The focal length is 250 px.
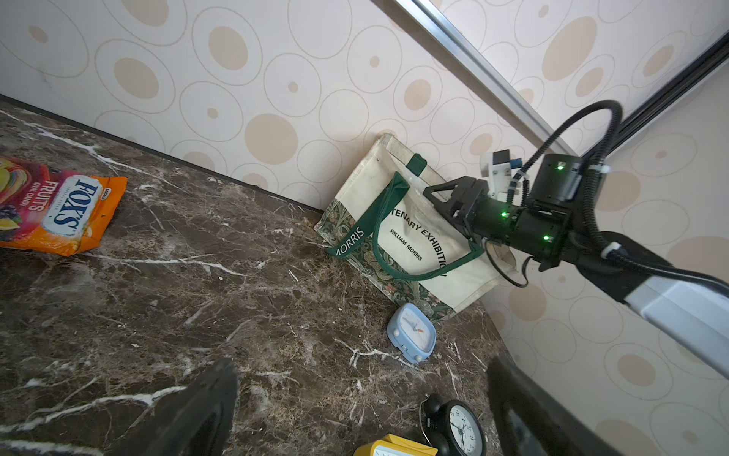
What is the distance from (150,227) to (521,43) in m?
0.720

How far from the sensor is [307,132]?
53.8cm

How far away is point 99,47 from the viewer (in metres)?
0.383

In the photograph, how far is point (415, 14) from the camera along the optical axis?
40.4 cm

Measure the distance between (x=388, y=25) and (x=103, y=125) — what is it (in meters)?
0.528

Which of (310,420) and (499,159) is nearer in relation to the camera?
(310,420)

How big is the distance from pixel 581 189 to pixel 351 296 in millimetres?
389

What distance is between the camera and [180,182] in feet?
1.488

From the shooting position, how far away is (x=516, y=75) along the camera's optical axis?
0.538m

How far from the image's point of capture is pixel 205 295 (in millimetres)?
356

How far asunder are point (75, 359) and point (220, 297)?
14.3cm

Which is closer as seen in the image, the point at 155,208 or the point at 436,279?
the point at 155,208

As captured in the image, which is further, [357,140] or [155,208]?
[357,140]

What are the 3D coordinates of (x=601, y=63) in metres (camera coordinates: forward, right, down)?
(0.553, 0.524, -0.335)

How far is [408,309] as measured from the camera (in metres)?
0.533

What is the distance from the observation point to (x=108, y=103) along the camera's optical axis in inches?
16.99

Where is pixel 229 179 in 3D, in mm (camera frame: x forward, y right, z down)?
(531, -276, -94)

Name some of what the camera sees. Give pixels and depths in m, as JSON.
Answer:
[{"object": "blue alarm clock", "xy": [412, 331], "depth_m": 0.498}, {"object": "orange candy packet", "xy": [63, 205], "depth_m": 0.302}]
